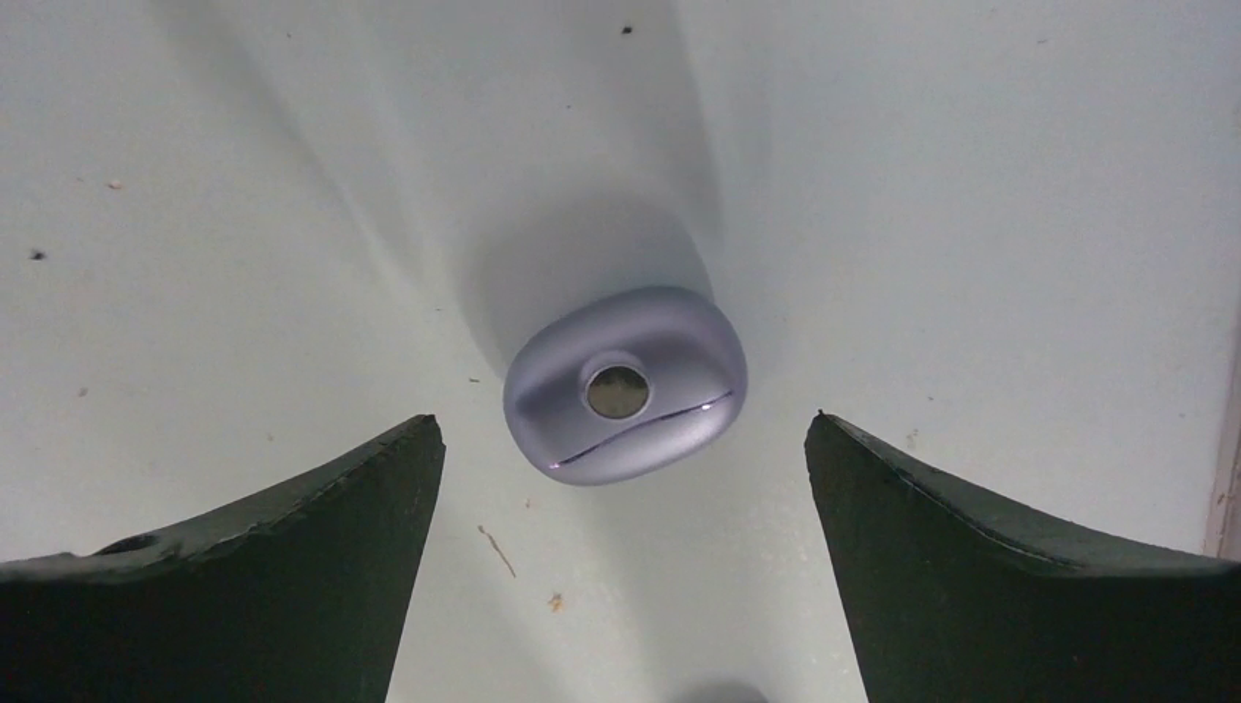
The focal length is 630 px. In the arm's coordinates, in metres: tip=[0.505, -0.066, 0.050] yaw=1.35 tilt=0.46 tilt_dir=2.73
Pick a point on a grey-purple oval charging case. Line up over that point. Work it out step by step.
Grey-purple oval charging case: pixel (657, 333)
Spot straight below the gripper: (621, 414)
Offset right in the picture ≈ 0.009 m
Offset up in the picture ≈ 0.017 m
Picture right, in the arm's axes = (cos(yaw), sin(yaw)) = (cos(1.35), sin(1.35)) = (0.219, 0.976)
Picture up, in the arm's axes = (-sin(yaw), cos(yaw)) = (-0.976, 0.219)
Move = offset right × picture right + offset up × picture up = 0.009 × (0.219, 0.976) + 0.017 × (-0.976, 0.219) = (-0.015, 0.013) m
New position = tip + move = (0.505, -0.066) + (-0.015, 0.013) = (0.490, -0.053) m
Length of the move = √((-0.015)² + 0.013²) = 0.01985 m
Lined up before the move (within 0.02 m)? 0.01985 < 0.02, so yes
